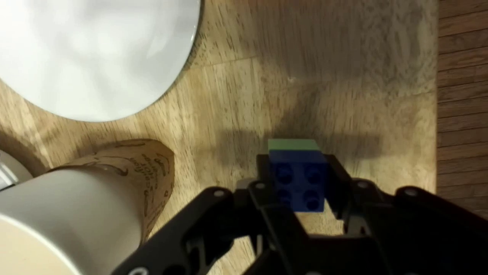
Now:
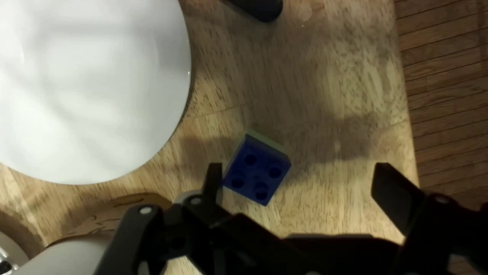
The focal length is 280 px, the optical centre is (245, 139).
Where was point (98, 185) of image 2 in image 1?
[105, 126]
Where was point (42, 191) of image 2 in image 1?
[53, 125]
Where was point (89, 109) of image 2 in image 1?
[98, 46]
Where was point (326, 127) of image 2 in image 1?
[340, 90]
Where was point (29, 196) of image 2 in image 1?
[42, 130]
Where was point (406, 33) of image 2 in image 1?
[461, 15]
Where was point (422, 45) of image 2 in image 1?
[478, 30]
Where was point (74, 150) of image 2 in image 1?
[82, 87]
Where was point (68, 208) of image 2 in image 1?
[77, 146]
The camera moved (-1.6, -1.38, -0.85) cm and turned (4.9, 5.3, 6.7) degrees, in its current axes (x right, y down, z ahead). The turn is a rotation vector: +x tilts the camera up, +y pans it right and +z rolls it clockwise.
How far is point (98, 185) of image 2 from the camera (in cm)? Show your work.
In image 1: (105, 126)
Lens distortion: small
Without the rotation = (105, 126) rotated by (-4.9, -5.3, -6.7) degrees = (71, 169)
Shift in x = 71 - 98 = -27 px
Pixels from centre = 71 - 245 = -174 px
Depth = (focal length · move right - pixels from centre · move ahead) / shift = (280 · (-1.6) - (-174) · (-0.85)) / (-27) = (-448 - 147.9) / (-27) = -595.9 / (-27) = 22.1 cm
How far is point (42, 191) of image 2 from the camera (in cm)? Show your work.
In image 1: (53, 125)
Lens distortion: small
Without the rotation = (53, 125) rotated by (-4.9, -5.3, -6.7) degrees = (13, 175)
Shift in x = 13 - 42 = -29 px
Pixels from centre = 13 - 245 = -232 px
Depth = (focal length · move right - pixels from centre · move ahead) / shift = (280 · (-1.6) - (-232) · (-0.85)) / (-29) = (-448 - 197.2) / (-29) = -645.2 / (-29) = 22.2 cm
